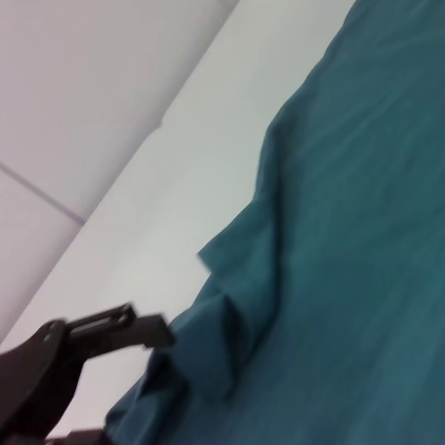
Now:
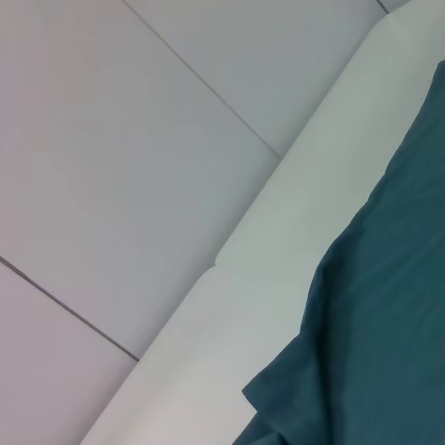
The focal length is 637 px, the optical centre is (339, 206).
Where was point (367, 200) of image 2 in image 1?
[323, 56]
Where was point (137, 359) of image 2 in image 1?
[83, 222]
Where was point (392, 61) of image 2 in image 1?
out of view
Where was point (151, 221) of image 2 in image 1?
[91, 78]
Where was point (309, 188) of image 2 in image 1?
[261, 43]
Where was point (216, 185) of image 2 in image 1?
[160, 38]
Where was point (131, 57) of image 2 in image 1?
out of view
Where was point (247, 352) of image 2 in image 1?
[198, 214]
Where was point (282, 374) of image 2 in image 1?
[231, 236]
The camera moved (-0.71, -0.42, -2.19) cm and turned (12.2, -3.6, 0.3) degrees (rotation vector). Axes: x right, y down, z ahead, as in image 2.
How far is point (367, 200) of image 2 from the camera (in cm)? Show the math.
Same point in image 1: (323, 56)
Lens distortion: small
Corrected for the turn = (323, 56) rotated by (-12.2, 3.6, -0.3) degrees = (363, 194)
Shift in y = 194 - 200 = -6 px, too small to triangulate
Depth by eye ≈ 68.6 cm
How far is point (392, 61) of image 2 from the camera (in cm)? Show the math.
Same point in image 1: out of view, so can't triangulate
Depth by eye ≈ 97.3 cm
